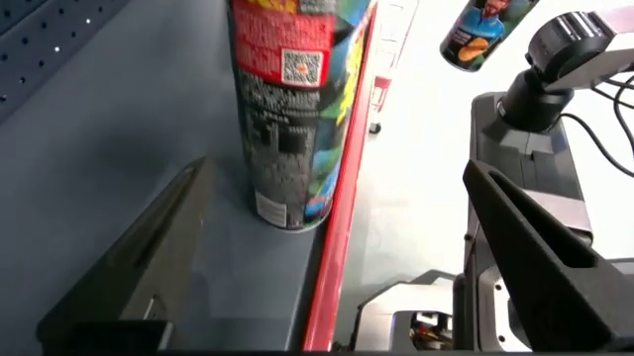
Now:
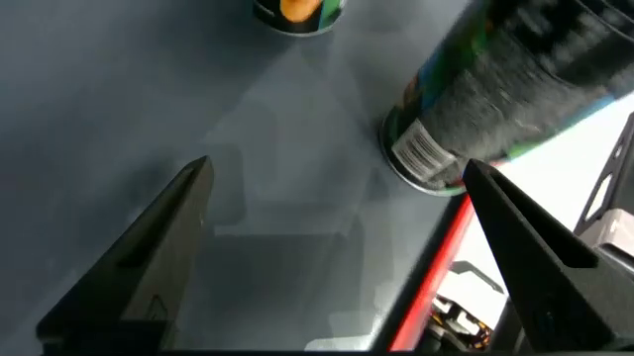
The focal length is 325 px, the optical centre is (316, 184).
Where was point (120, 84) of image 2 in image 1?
[39, 238]
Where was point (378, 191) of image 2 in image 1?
[261, 243]
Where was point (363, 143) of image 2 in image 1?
[241, 213]
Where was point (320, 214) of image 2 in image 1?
[221, 276]
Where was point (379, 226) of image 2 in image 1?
[268, 268]
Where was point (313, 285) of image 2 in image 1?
[228, 331]
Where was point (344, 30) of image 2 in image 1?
[207, 138]
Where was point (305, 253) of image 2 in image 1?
[216, 310]
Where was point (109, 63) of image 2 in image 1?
[26, 226]
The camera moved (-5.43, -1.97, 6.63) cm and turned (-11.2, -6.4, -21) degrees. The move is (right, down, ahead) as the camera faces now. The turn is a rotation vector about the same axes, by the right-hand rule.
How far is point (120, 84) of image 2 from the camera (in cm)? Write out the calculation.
Match in image 1: (39, 238)
Lens distortion: small
Corrected for the turn = (39, 238) rotated by (11.2, 6.4, 21) degrees = (102, 84)
Disparity in x = 102 - 120 = -18 px
Pixels from centre = 102 - 316 = -214 px
Depth = (focal length · move right - pixels from centre · move ahead) / disparity = (325 · (-5.43) - (-214) · 6.63) / (-18) = (-1764.75 - (-1418.82)) / (-18) = -345.93 / (-18) = 19.2 cm
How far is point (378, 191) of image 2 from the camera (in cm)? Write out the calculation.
Match in image 1: (261, 243)
Lens distortion: small
Corrected for the turn = (261, 243) rotated by (11.2, 6.4, 21) degrees = (292, 163)
Disparity in x = 292 - 378 = -86 px
Pixels from centre = 292 - 316 = -24 px
Depth = (focal length · move right - pixels from centre · move ahead) / disparity = (325 · (-5.43) - (-24) · 6.63) / (-86) = (-1764.75 - (-159.12)) / (-86) = -1605.63 / (-86) = 18.7 cm
